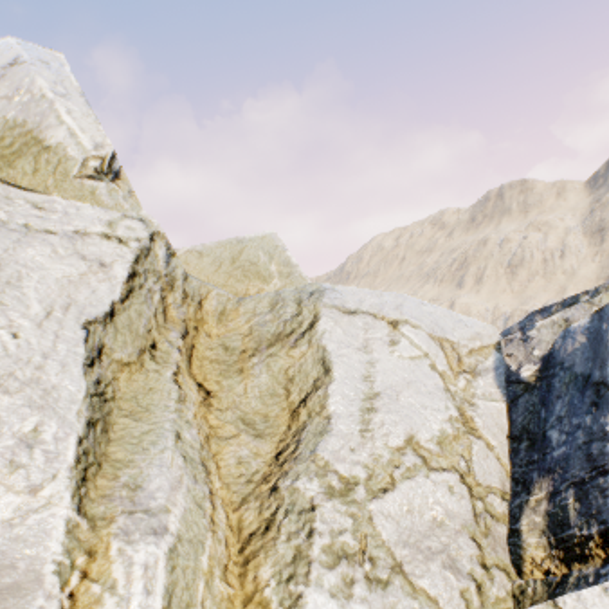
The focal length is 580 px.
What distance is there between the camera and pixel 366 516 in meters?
5.47

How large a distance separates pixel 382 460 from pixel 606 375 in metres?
2.63

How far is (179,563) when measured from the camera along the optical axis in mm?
4274

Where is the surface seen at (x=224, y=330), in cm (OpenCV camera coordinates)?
(-102, 42, 790)

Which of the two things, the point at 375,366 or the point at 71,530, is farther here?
the point at 375,366

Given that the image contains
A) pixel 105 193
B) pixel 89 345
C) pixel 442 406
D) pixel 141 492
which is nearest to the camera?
pixel 141 492

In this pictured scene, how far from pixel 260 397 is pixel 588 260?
259 ft

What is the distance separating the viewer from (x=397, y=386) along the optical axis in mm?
7141

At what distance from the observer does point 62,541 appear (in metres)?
3.93

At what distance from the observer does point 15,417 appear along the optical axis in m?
4.59

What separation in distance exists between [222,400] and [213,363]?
2.11 feet

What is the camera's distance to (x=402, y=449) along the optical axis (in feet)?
20.7

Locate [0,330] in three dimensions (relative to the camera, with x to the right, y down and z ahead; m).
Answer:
(-2.53, 0.29, 5.24)

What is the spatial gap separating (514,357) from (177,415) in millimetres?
5329

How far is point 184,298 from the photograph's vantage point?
7.65 metres

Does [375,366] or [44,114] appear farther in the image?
[44,114]

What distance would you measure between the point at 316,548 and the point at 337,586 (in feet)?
1.27

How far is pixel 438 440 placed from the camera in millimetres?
6652

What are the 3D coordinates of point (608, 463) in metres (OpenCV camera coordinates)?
(3.04, 1.59, 5.27)

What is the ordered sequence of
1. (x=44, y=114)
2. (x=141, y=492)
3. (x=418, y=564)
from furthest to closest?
(x=44, y=114)
(x=418, y=564)
(x=141, y=492)

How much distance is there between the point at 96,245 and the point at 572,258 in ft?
269

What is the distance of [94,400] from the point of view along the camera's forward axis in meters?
5.28

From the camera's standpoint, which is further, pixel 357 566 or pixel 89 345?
pixel 89 345
